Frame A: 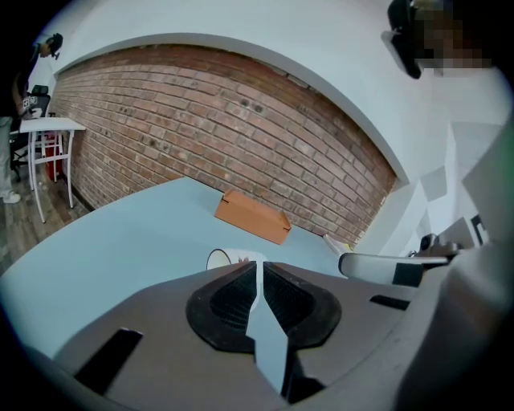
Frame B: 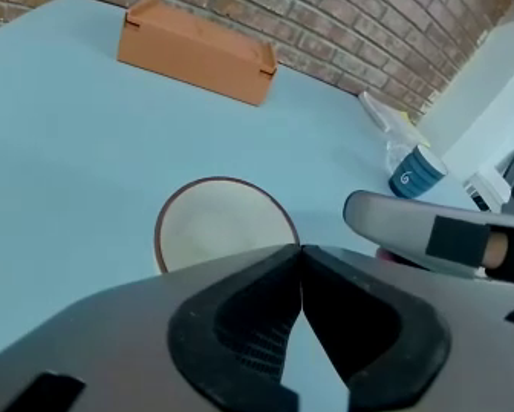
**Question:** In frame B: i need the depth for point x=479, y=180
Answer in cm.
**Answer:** About 87.0 cm

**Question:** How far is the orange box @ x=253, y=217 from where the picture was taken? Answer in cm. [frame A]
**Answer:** About 36.6 cm

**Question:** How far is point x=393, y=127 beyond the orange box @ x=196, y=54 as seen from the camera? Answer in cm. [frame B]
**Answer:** About 28.9 cm

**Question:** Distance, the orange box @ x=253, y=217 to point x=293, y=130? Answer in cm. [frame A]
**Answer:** About 45.3 cm

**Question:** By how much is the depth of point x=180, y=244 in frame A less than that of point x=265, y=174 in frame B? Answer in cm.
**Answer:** 7.7 cm

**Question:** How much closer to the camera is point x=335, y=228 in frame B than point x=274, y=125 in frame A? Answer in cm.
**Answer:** 21.0 cm

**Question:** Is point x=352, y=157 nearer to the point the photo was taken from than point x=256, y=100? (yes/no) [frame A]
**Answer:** No

